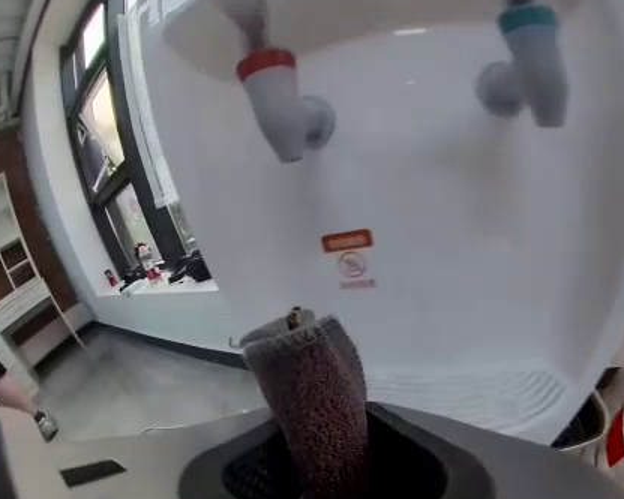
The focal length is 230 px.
Prompt: Depth check: which is nearer the camera, the ribbed drip tray at pixel (x=488, y=394) or the spot at (x=165, y=421)?
Response: the ribbed drip tray at pixel (x=488, y=394)

Prompt: Give the depth of the spot at (x=243, y=132) relative to the camera. Roughly is fine. Say it as you would aloud.
Response: fifteen centimetres

Prompt: Depth-wise, which is further back, the spot at (x=504, y=120) or the spot at (x=288, y=198)?
Response: the spot at (x=288, y=198)

